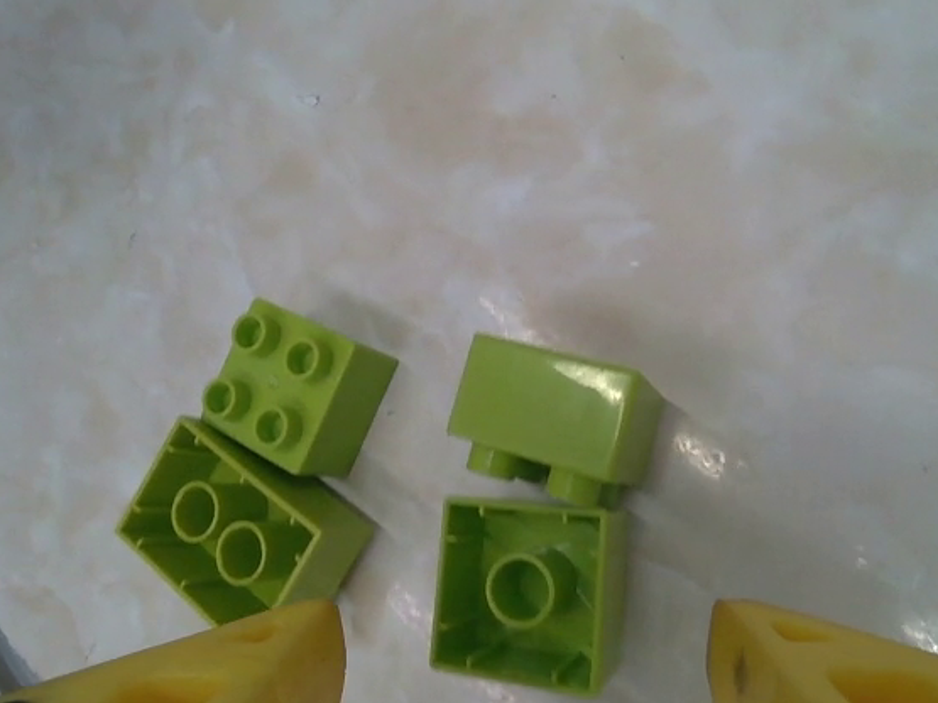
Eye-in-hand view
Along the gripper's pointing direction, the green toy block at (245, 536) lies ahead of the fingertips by 4.8 centimeters.
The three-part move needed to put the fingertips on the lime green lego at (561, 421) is 0.6 centimeters to the right, 1.7 centimeters up and 3.0 centimeters forward.
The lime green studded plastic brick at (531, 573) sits 3.5 centimeters from the gripper's fingertips.
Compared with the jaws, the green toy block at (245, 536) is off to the left.
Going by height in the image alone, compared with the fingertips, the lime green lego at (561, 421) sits higher.
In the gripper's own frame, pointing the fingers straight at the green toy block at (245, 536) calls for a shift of 6.1 centimeters to the left and 2.1 centimeters down.
